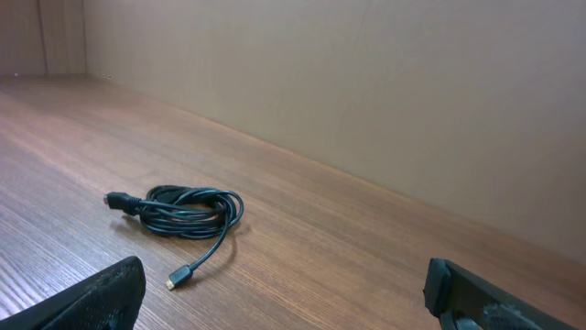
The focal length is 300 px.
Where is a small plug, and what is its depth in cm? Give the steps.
Location: (181, 274)
Edge pixels: (167, 285), (189, 269)
Apparent span = √((189 - 167)² + (285 - 269)²) = 27 px
Actual span ≈ 2.7 cm
Distance from the camera = focal length · actual span / apparent span = 300 · 2.7 / 27 = 30.0 cm
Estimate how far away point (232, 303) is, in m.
0.299
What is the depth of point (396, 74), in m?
0.552
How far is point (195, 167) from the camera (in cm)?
53.8
